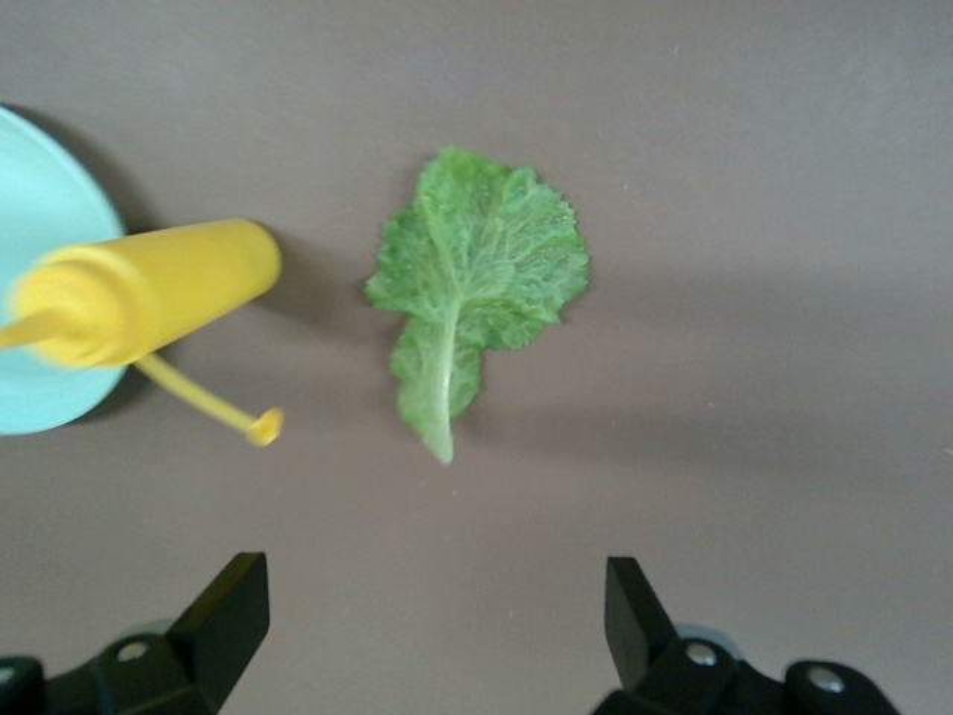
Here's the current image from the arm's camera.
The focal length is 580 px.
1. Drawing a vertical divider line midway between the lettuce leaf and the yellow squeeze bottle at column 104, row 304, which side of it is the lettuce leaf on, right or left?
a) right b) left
a
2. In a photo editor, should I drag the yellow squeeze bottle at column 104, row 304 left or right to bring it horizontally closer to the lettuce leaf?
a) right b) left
a
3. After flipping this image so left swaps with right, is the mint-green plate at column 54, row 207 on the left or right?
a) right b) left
a
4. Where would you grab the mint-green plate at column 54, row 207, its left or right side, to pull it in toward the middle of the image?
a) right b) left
a
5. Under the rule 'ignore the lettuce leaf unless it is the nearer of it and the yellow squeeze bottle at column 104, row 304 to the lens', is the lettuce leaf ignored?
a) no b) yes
b
